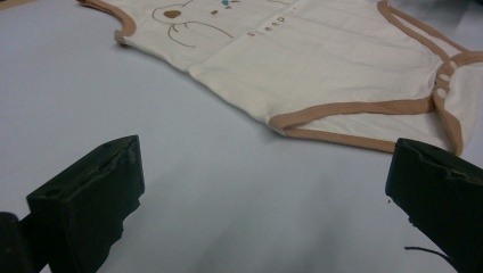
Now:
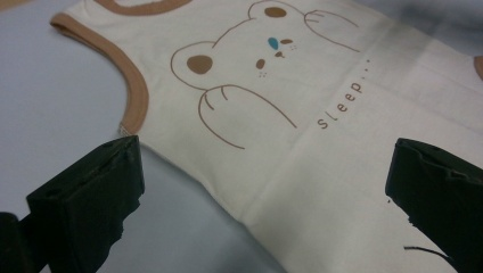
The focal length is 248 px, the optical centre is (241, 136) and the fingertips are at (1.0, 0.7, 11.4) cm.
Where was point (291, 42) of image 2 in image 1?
[238, 2]
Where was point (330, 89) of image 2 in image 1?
[261, 20]
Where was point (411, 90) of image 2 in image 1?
[324, 19]
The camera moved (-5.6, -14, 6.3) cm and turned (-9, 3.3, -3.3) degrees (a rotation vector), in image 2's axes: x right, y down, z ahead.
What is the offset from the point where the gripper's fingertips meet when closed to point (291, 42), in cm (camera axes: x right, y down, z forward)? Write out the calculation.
In image 1: (238, 2)
Lens distortion: small
Without the rotation = (238, 2) rotated by (9, -3.3, 3.3) degrees = (232, -54)
Parallax in y = -54 - 42 = -96 px
Pixels from centre = -54 - 136 = -190 px
Depth = (focal length * move down - pixels from centre * move ahead) / parallax = (248 * (-14) - (-190) * 6.3) / (-96) = (-3472 - (-1197)) / (-96) = -2275 / (-96) = 23.7 cm
Right of the camera = (x - centre x) * depth / focal length = (291 - 241) * 23.7 / 248 = 4.8 cm
Down from the camera = (y - centre y) * depth / focal length = (42 - 136) * 23.7 / 248 = -9.0 cm
Offset = (right, down, depth) - fingertips = (4.8, -9.0, 23.7) - (1.0, 0.7, 11.4) = (3.8, -9.7, 12.3) cm
If I closed now, would that point be between the fingertips? no
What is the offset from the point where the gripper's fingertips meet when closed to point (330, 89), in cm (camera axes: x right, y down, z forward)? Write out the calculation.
In image 1: (261, 20)
Lens distortion: small
Without the rotation = (261, 20) rotated by (9, -3.3, 3.3) degrees = (256, -30)
Parallax in y = -30 - 89 = -119 px
Pixels from centre = -30 - 136 = -166 px
Depth = (focal length * move down - pixels from centre * move ahead) / parallax = (248 * (-14) - (-166) * 6.3) / (-119) = (-3472 - (-1045.8)) / (-119) = -2426.2 / (-119) = 20.4 cm
Right of the camera = (x - centre x) * depth / focal length = (330 - 241) * 20.4 / 248 = 7.3 cm
Down from the camera = (y - centre y) * depth / focal length = (89 - 136) * 20.4 / 248 = -3.9 cm
Offset = (right, down, depth) - fingertips = (7.3, -3.9, 20.4) - (1.0, 0.7, 11.4) = (6.3, -4.6, 9.0) cm
If I closed now, would that point be between the fingertips? no
